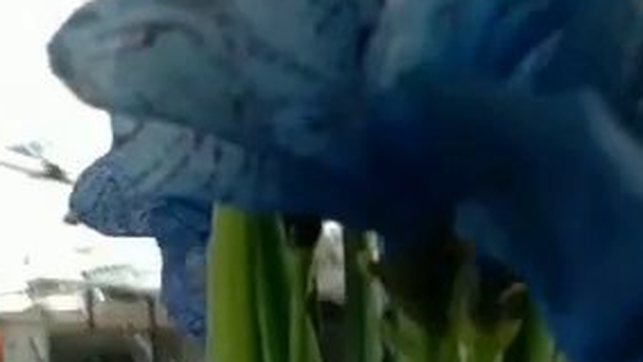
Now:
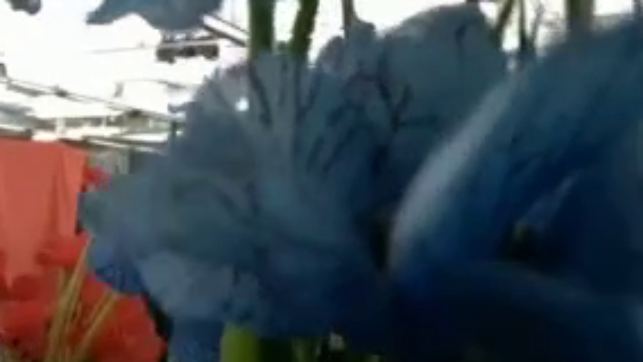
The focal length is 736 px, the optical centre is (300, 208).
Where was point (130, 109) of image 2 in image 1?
[42, 280]
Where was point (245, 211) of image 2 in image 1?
moved
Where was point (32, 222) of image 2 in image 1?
out of view
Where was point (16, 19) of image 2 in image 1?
out of view
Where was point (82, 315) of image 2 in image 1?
out of view
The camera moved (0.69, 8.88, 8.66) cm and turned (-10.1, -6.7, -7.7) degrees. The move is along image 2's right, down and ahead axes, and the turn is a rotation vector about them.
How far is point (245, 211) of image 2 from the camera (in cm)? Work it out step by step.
In image 1: it moved, so can't triangulate
Depth ~ 6.8 cm
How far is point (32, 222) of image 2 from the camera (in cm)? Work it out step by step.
In image 1: out of view, so can't triangulate
Depth ~ 571.8 cm
